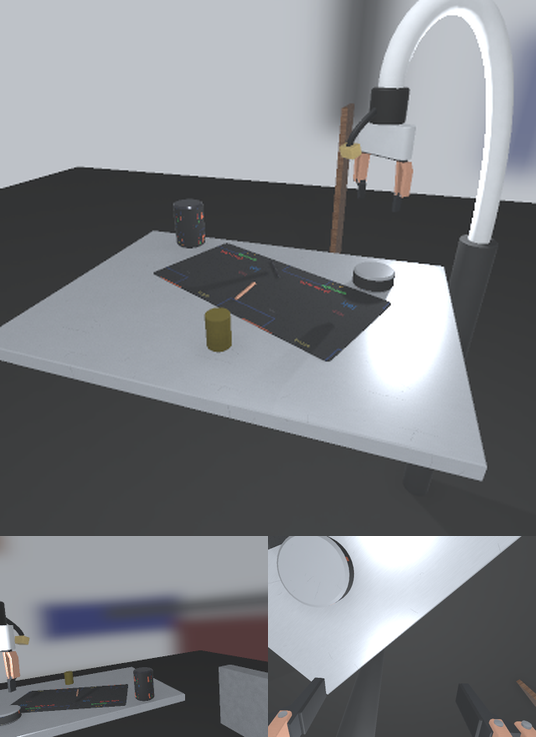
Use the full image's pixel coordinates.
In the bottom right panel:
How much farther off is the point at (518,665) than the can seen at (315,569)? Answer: Just about 120.7 centimeters.
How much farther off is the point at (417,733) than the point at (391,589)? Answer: Just about 139.3 centimeters.
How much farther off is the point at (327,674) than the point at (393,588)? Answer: Just about 4.6 centimeters.
